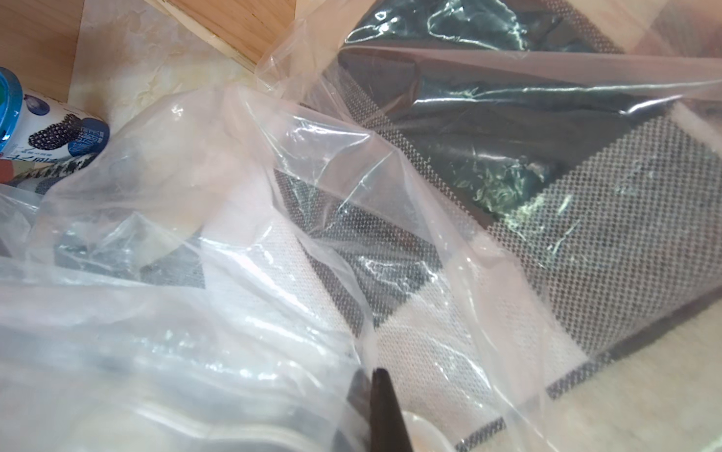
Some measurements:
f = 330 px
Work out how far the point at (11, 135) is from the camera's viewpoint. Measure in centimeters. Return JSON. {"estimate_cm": 32.9}
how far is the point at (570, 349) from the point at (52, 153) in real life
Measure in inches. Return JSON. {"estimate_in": 20.0}
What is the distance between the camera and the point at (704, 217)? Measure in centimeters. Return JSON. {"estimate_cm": 10.6}
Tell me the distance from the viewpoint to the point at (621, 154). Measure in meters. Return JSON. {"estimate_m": 0.113}
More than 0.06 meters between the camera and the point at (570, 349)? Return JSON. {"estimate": true}
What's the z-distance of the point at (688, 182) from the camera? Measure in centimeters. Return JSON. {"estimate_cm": 10.7}
